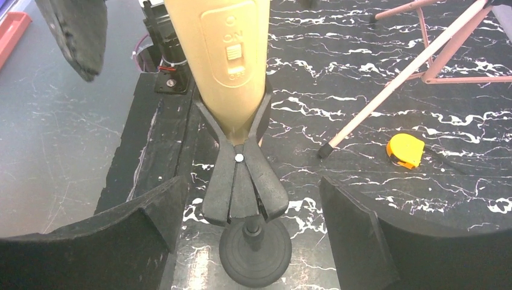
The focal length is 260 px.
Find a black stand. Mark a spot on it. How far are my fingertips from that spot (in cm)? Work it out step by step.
Where the fingertips would meet: pixel (253, 181), depth ≈ 14.9 cm
Black stand: pixel (246, 197), depth ≈ 12.0 cm
Forward = object depth - fingertip depth = 12.0 - 14.9 = -2.9 cm
Right of the fingertips ≈ -0.3 cm
Down from the fingertips ≈ 0.4 cm
Straight-line distance = sqrt(forward^2 + right^2 + down^2) = sqrt((-2.9)^2 + (-0.3)^2 + 0.4^2) = 2.9 cm
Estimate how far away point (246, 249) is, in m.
0.40
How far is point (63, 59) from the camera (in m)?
0.61
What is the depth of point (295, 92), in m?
0.55
